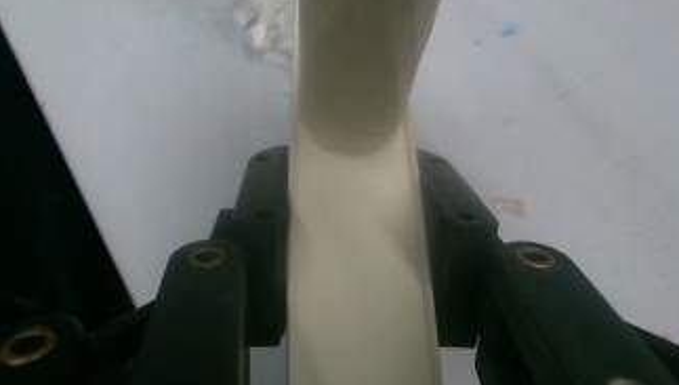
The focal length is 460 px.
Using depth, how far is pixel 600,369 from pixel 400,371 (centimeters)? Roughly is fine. 3 centimeters.
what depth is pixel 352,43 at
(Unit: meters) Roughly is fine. 0.08 meters.
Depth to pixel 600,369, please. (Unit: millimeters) 54 millimeters.
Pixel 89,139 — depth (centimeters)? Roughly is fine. 19 centimeters.
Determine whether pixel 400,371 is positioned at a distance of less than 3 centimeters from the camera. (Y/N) N.
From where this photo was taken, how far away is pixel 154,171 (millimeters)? 190 millimeters.
